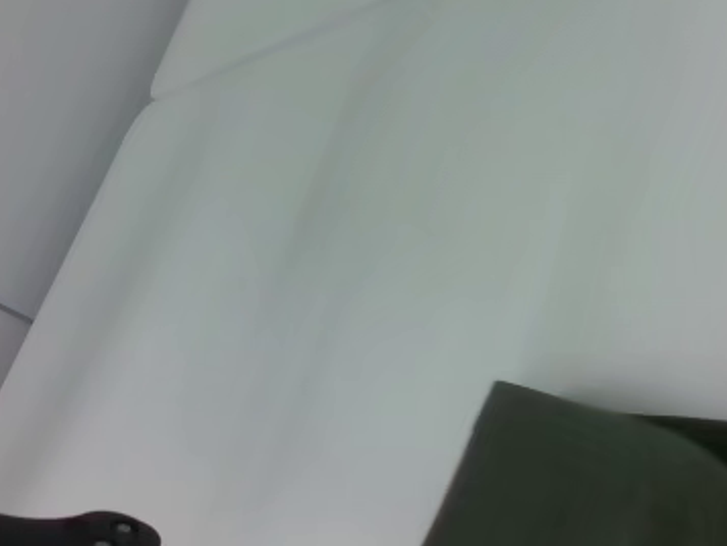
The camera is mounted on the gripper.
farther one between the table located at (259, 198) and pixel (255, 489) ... The table located at (259, 198)
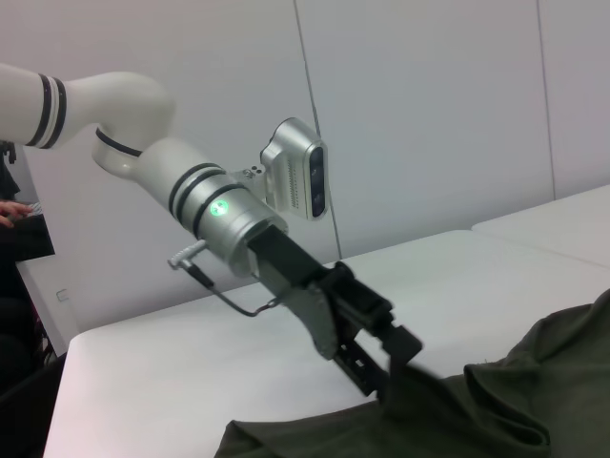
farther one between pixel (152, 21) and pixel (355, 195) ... Pixel (355, 195)
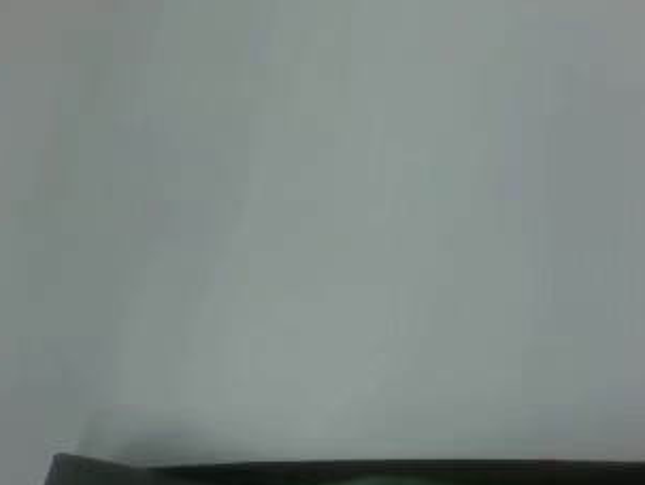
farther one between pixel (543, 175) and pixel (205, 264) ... Pixel (205, 264)
